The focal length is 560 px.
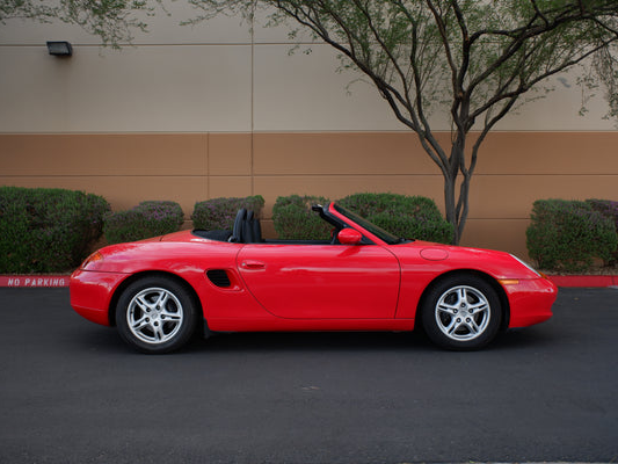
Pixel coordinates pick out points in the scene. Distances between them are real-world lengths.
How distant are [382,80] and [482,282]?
5488mm

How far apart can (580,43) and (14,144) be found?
35.2 ft

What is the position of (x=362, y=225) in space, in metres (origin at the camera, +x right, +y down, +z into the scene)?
(0.48, -0.06, 5.07)

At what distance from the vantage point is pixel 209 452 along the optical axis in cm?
284

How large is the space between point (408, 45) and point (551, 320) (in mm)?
6646

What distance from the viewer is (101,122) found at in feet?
37.7

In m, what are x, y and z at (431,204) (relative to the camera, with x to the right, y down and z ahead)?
(2.11, -0.47, 9.68)

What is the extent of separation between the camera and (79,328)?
19.0ft

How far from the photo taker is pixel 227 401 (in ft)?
11.8

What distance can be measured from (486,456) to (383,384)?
1.21 meters

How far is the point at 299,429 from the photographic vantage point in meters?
3.14

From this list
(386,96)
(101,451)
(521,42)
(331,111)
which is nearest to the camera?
(101,451)

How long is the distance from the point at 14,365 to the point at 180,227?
20.0 feet

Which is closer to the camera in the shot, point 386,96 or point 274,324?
point 274,324

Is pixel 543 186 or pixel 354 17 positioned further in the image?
pixel 543 186

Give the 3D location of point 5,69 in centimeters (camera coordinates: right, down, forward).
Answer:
(-622, -333, 1151)

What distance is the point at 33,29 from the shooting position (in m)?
11.6

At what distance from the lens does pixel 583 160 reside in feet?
37.1

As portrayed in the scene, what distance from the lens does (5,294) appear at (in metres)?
8.01

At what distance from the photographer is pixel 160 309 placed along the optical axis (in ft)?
15.4

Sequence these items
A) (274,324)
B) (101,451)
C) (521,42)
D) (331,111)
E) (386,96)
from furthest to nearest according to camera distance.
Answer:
1. (331,111)
2. (386,96)
3. (521,42)
4. (274,324)
5. (101,451)

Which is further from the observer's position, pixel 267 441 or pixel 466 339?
pixel 466 339

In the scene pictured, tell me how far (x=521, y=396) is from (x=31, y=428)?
118 inches
